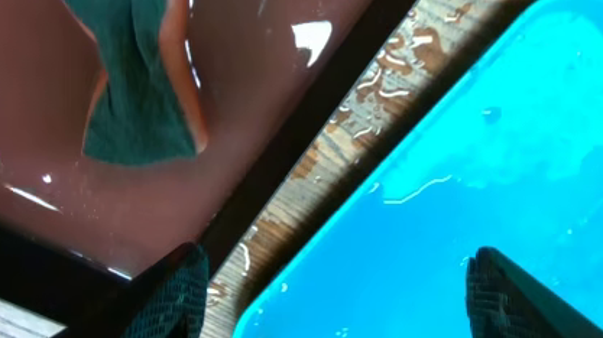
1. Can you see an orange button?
no
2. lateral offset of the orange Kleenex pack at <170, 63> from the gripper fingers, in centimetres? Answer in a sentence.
I can't find the orange Kleenex pack in this picture.
